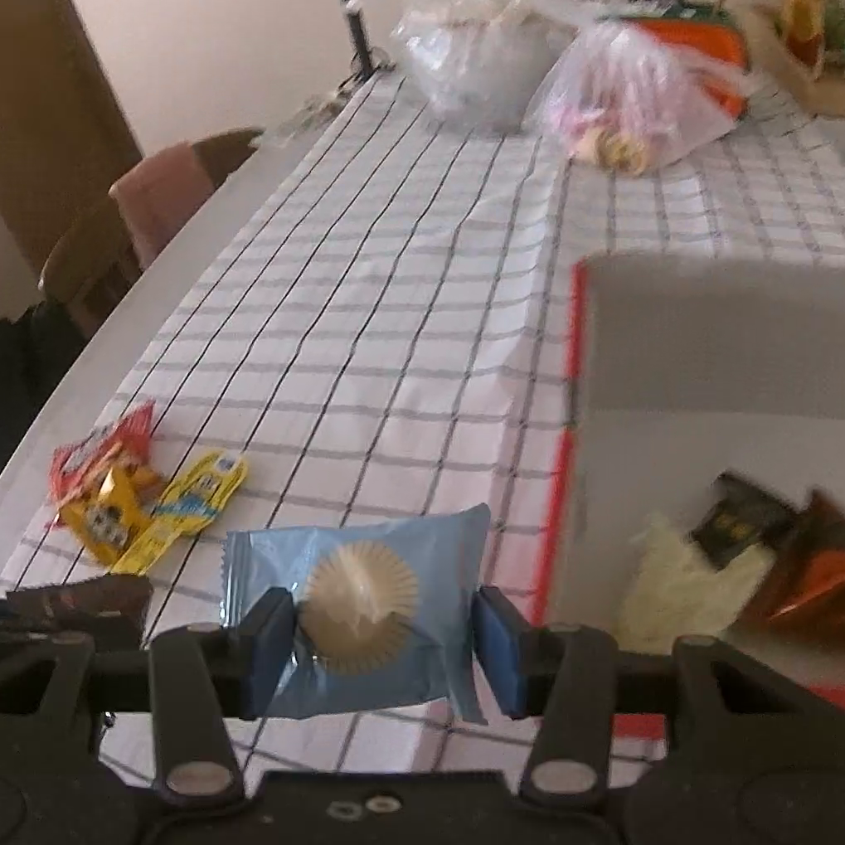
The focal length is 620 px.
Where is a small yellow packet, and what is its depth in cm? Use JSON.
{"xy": [197, 492], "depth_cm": 39.0}
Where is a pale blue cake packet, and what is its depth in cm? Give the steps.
Position in the image: (381, 597)
Edge pixels: (352, 710), (356, 527)
Apparent span = √((356 − 352)² + (710 − 527)²) = 183 px
Real span ≈ 4.3 cm
Depth = focal length × real span / apparent span = 620 × 4.3 / 183 = 14.6 cm
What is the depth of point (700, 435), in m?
0.333
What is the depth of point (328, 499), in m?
0.376
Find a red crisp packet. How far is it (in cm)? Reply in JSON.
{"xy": [82, 463], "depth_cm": 42.1}
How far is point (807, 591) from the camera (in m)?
0.219
